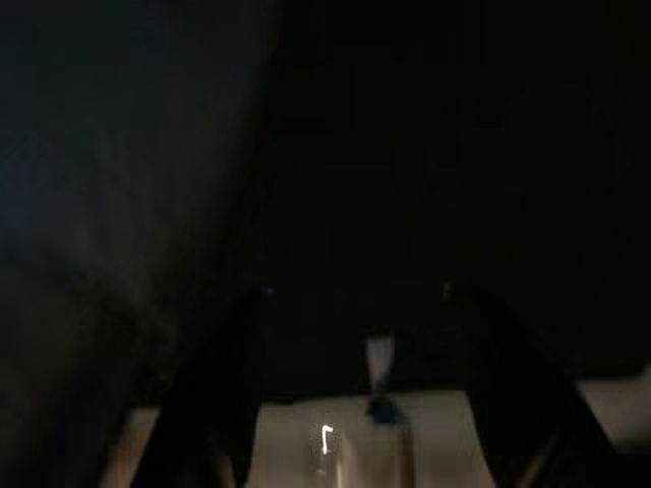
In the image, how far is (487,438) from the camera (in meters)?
0.08

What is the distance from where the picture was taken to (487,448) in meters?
0.08

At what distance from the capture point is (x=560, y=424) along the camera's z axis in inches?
2.64
